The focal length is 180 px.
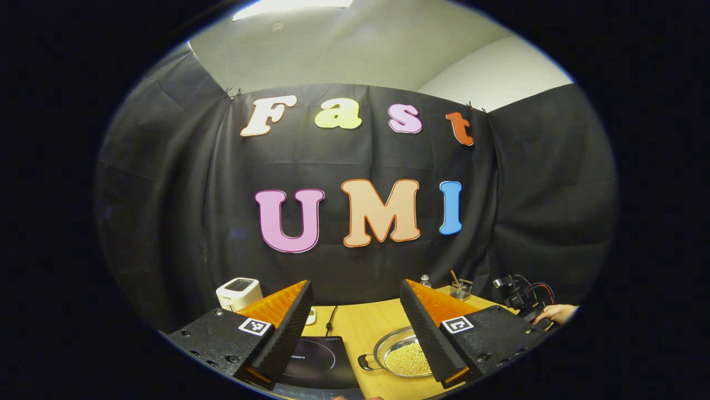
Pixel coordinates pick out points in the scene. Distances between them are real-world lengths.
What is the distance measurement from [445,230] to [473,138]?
2.270 ft

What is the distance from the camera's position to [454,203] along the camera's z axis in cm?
78.7

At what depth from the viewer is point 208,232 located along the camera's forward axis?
1.941 ft

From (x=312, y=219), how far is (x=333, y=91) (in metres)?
0.763

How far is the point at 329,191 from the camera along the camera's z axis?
2.276ft

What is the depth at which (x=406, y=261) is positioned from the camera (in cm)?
72.8

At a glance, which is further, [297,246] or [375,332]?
[297,246]

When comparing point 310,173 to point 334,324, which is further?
point 310,173

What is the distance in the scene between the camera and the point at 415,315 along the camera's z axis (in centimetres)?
9.3

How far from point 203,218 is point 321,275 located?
2.018 ft

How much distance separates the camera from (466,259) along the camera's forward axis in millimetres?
794

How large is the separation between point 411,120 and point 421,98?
256 mm

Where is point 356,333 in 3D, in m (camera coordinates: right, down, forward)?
(0.004, 0.495, 0.443)

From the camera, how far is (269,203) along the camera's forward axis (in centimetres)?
66.1

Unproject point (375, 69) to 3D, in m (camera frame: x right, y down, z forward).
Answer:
(0.149, -1.117, 0.956)

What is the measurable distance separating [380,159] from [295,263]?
24.13 inches

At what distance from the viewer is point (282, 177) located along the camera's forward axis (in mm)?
680

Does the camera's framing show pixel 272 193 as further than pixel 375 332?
Yes

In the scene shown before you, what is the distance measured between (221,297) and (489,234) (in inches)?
51.62

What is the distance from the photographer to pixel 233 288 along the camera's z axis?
45.8cm

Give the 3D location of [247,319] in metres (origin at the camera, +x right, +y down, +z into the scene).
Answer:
(-0.058, 0.072, 0.062)
